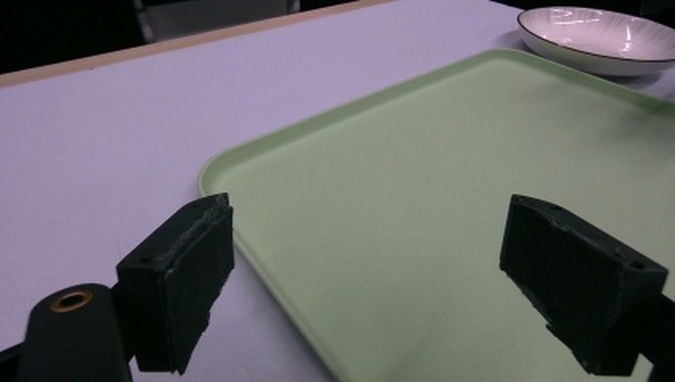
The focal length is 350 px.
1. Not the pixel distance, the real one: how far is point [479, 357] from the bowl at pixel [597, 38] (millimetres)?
Just about 476mm.
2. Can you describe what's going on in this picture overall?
A gripper with two dark, blocky fingers is held open above a pale tabletop. Below it lies an empty light green tray, and a white dish with a dark rim sits near the far edge of the view. The background beyond the table is mostly dark.
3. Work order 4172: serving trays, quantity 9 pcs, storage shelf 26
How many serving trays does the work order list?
The work order lists 9 pcs of serving trays.
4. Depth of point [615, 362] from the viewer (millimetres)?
That's 67mm.
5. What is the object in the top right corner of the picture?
A white bowl with a dark rim
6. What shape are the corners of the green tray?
Rounded
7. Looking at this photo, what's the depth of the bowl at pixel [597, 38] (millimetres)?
The bowl at pixel [597, 38] sits about 442mm away.
